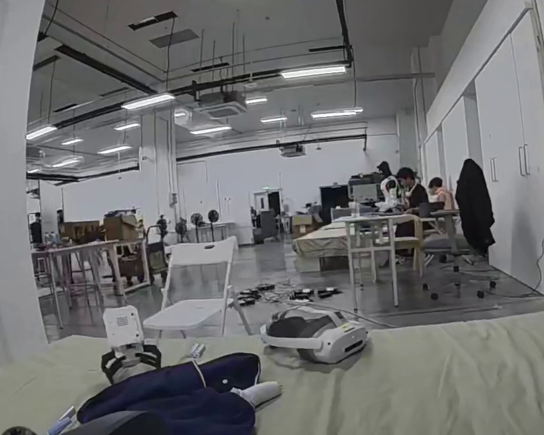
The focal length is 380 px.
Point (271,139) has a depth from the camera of 627.3 cm.
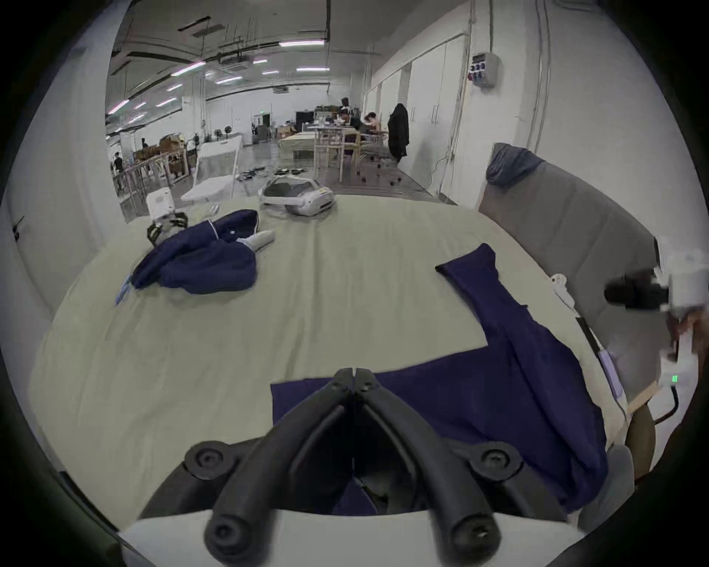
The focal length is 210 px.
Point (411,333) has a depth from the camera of 35.4 cm.
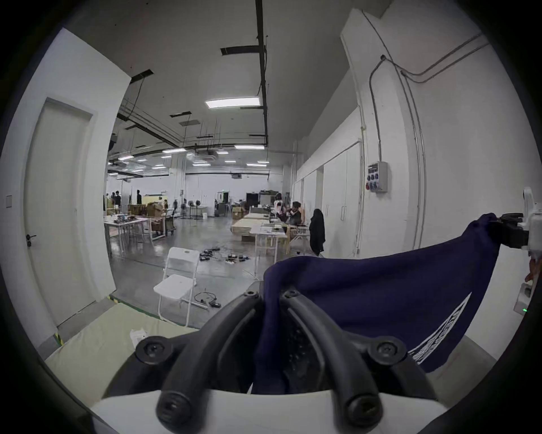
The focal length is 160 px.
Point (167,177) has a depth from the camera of 545.0 cm.
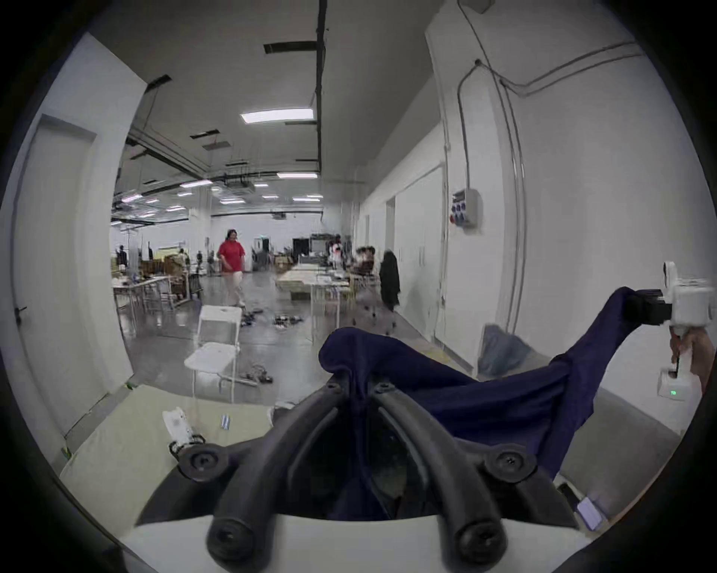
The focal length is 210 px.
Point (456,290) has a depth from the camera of 223.1 cm.
